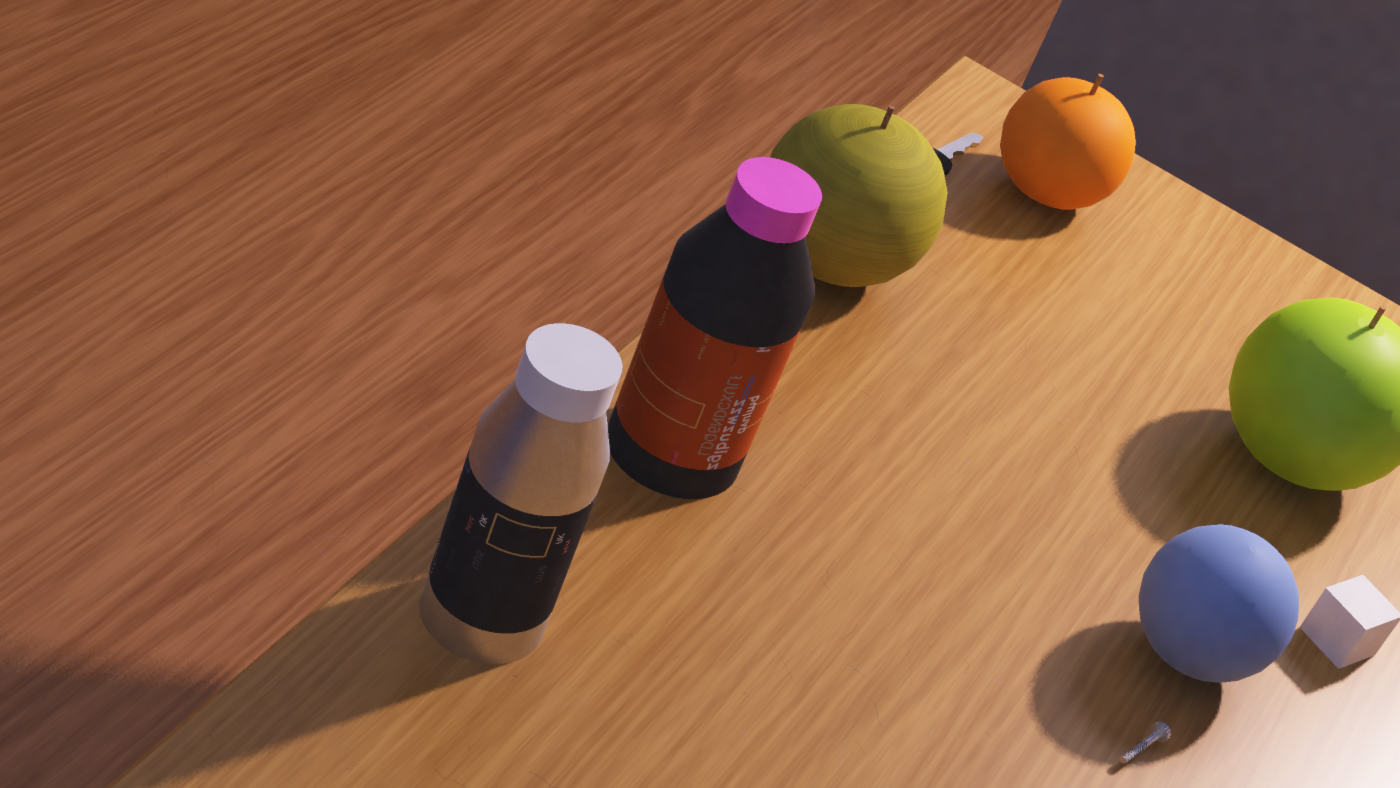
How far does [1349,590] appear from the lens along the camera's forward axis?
901mm

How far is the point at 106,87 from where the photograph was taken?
7.145ft

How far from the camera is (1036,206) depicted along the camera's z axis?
3.543 ft

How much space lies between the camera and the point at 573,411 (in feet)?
2.328

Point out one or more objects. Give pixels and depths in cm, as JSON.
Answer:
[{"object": "bottle", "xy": [718, 335], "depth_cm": 81.1}]

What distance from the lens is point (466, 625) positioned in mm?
761

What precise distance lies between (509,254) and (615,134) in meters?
0.253

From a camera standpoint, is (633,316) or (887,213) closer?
(887,213)

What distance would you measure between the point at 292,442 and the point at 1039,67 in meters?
0.766

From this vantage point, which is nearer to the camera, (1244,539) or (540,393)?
(540,393)

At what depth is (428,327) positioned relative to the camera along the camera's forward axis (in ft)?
6.767

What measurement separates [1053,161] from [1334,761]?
1.015 feet

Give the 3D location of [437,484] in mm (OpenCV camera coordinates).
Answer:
(-211, 73, 1920)

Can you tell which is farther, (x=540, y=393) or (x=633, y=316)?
(x=633, y=316)

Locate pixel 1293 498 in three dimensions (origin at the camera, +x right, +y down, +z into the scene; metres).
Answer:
(0.242, 0.043, 0.972)

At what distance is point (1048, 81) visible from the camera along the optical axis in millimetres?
1067

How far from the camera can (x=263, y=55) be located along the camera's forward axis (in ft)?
7.512

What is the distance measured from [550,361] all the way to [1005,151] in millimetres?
413
